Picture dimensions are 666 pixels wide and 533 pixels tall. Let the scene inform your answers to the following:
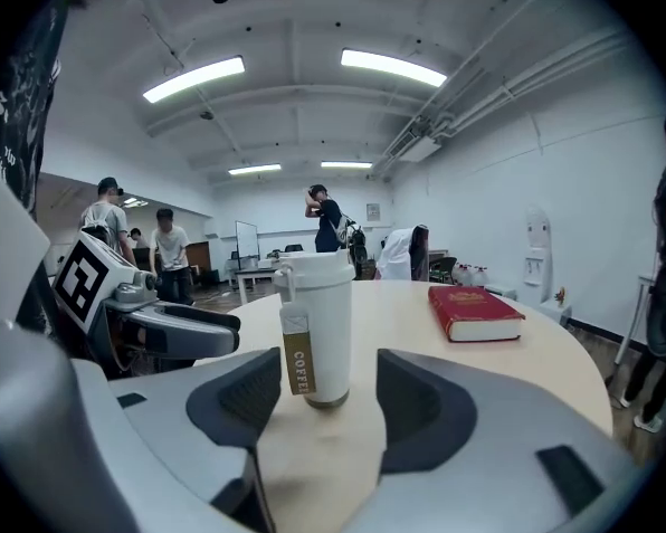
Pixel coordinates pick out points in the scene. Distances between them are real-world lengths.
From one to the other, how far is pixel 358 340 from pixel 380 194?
567.8 centimetres

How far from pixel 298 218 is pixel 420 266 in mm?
4494

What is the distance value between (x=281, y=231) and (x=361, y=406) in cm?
514.2

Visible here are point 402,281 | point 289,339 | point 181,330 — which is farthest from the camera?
point 402,281

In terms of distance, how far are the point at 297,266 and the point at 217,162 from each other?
540.8 centimetres

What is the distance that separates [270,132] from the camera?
9.725 ft

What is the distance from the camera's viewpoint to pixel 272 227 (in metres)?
4.850

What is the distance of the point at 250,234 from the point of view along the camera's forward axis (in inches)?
174.24

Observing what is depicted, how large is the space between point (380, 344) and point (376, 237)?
5.328 m

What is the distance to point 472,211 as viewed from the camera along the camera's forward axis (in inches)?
98.15

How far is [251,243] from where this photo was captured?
451.0 centimetres

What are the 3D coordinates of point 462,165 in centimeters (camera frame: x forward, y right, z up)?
(249.7, 247.4, 190.9)

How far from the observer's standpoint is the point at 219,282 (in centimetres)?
472.4

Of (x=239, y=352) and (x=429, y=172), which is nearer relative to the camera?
(x=239, y=352)

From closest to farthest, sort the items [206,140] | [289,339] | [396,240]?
[289,339], [396,240], [206,140]

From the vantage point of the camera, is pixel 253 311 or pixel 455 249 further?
pixel 455 249

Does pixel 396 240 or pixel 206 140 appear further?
pixel 206 140

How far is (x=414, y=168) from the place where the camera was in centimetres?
395.8

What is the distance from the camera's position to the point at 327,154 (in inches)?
161.59

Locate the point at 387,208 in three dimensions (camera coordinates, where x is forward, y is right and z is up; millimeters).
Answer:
(5300, 1800, 1919)

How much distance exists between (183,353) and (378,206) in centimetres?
576.8

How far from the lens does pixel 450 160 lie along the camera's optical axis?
2720mm

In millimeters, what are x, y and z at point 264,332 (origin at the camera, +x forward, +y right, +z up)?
(396, -175, -169)
